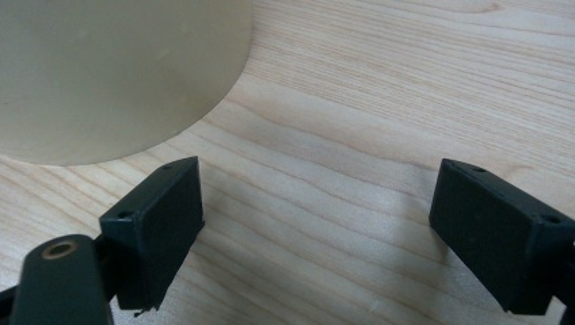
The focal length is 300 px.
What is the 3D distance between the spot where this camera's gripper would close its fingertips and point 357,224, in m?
0.024

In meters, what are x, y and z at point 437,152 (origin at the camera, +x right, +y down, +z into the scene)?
(0.058, -0.004, 0.114)

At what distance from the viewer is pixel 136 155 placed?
0.114 metres

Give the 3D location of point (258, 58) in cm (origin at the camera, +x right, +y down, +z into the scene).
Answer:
(-1.3, -4.8, 13.8)

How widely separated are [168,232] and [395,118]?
0.313 ft

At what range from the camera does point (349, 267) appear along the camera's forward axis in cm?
9.4

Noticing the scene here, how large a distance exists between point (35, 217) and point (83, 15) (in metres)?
0.073

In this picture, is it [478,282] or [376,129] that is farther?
[376,129]

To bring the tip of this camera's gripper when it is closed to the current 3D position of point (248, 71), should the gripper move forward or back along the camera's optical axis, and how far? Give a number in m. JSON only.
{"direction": "forward", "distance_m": 0.022}

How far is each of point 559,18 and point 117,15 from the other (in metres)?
0.199

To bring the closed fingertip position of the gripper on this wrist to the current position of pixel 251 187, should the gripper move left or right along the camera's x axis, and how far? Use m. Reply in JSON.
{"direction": "left", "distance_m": 0.022}

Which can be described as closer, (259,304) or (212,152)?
(259,304)

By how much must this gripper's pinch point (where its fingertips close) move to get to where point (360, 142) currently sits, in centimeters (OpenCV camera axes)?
(2.0, -1.4, 0.4)

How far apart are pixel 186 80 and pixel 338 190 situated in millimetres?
67

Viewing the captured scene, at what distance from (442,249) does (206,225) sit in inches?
3.12

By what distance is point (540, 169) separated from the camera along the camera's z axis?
11.0cm

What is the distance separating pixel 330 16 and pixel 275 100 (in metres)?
0.061

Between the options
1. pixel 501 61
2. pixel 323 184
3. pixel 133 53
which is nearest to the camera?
pixel 133 53

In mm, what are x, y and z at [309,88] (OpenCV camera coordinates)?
(10, -32, 129)

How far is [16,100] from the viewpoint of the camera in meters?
0.078

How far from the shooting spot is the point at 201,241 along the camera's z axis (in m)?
0.098

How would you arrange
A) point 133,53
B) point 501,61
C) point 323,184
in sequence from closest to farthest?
1. point 133,53
2. point 323,184
3. point 501,61

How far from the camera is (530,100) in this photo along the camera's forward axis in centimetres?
12.5

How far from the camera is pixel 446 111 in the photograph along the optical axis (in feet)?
0.403

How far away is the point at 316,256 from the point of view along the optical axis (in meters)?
0.096

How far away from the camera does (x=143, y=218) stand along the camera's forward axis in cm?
6.0

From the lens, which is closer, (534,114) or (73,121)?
(73,121)
